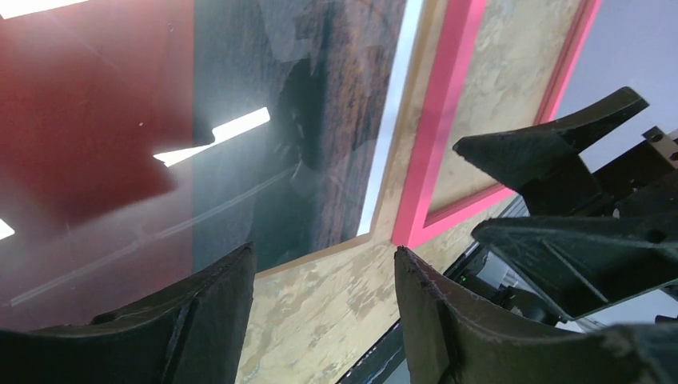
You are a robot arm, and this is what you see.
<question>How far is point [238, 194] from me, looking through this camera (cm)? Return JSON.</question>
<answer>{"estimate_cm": 19.0}</answer>
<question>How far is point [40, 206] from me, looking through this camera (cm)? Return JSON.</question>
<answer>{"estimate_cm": 12.9}</answer>
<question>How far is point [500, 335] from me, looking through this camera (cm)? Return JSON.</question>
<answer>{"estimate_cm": 5.8}</answer>
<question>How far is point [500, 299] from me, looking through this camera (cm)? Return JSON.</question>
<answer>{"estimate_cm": 50.2}</answer>
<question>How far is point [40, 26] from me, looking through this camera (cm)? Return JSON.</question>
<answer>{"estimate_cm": 11.0}</answer>
